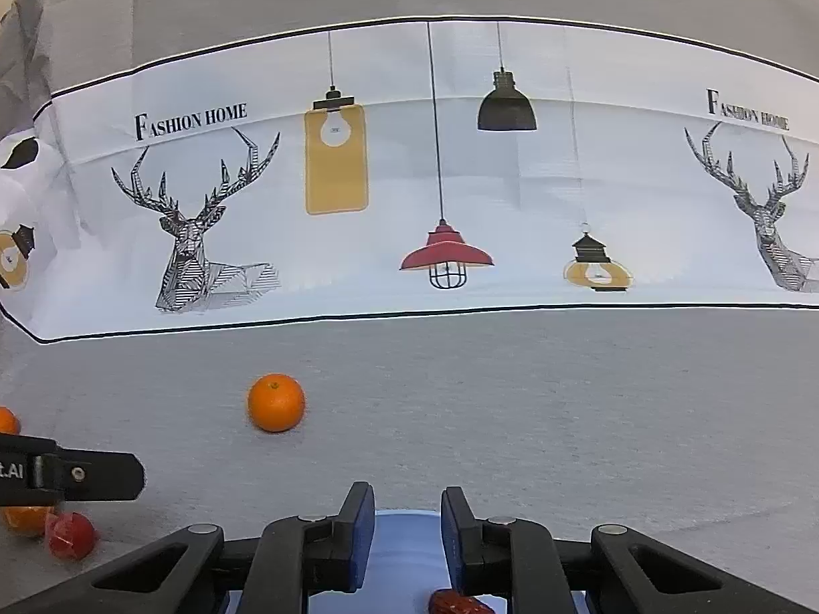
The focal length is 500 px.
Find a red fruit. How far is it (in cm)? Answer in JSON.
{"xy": [69, 531], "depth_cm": 23.9}
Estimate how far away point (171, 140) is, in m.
0.445
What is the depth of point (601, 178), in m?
0.440
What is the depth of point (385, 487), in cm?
28.7
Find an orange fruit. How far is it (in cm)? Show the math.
Position in the image: (277, 398)
Endpoints: (276, 374), (276, 432)
Size in pixels = 432 - 374 = 58 px
Physical size ≈ 3.8 cm
Depth = focal length * physical size / size in pixels = 500 * 3.8 / 58 = 32.8 cm
